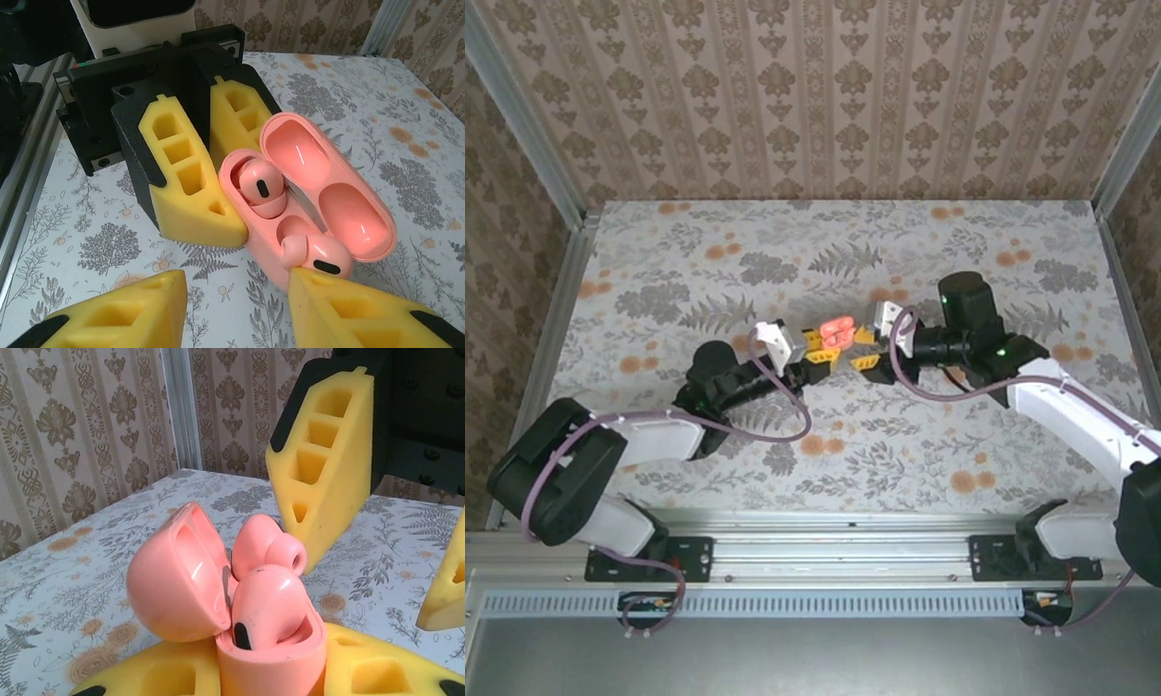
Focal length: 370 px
[request] distance from the coral-pink charging case at <266, 667> to the spot at pixel <353, 680>, in inches? Leave out the unit.
[reply] 0.7
[request] For this image, determine the depth of the coral-pink charging case at <266, 667>. (in inches) Leave out the unit.
[reply] 2.5
[request] So how far away from us is the spot at pixel <173, 380> in this picture, in inches? Leave out the unit.
[reply] 30.9
[request] For this image, is the camera closer to the spot at pixel <378, 413> or not, when compared with the spot at pixel <353, 680>? Return a boolean.
[reply] False
[request] The spot at pixel <412, 680> is how far from the spot at pixel <250, 654>, in inches? Leave out the unit.
[reply] 1.1
[request] Checking: how far is the spot at pixel <173, 380> from the spot at pixel <288, 393>, in inches? Leave out the unit.
[reply] 9.9
